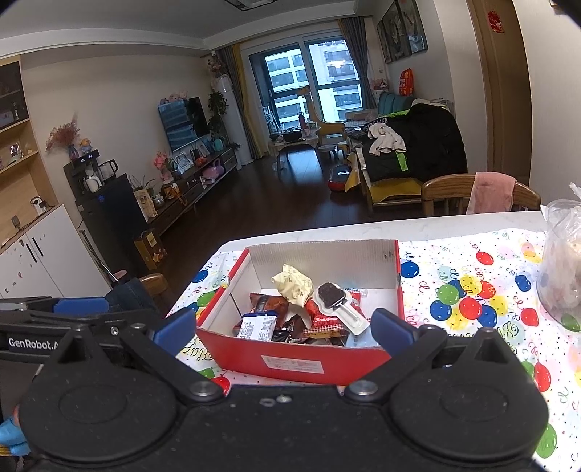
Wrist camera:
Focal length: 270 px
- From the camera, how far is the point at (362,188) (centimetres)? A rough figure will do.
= 213
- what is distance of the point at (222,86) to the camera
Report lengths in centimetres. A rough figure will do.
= 410
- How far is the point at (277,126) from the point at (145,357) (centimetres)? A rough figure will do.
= 517
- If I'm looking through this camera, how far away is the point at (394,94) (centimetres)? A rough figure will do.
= 299
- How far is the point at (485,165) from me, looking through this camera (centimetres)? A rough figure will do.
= 175
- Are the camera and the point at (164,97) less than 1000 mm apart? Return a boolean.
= False
